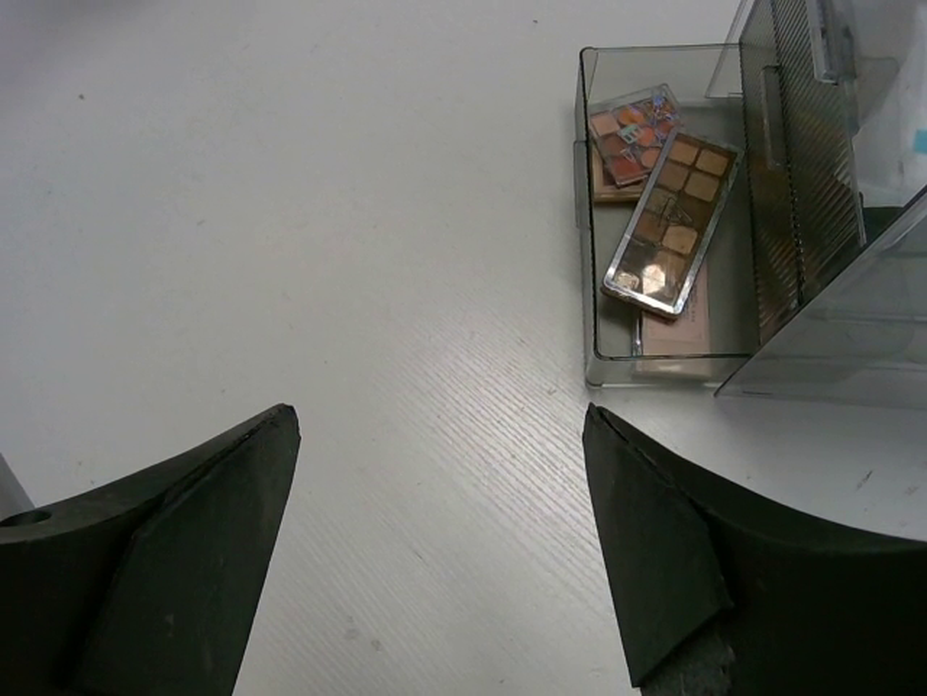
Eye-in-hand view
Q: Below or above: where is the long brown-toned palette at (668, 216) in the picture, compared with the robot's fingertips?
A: above
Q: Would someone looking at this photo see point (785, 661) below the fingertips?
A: yes
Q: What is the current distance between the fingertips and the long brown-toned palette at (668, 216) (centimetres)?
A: 27 cm
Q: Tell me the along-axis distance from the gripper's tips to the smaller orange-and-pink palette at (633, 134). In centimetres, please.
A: 30 cm
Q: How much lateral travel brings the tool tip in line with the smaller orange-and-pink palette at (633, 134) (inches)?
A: right 5 in
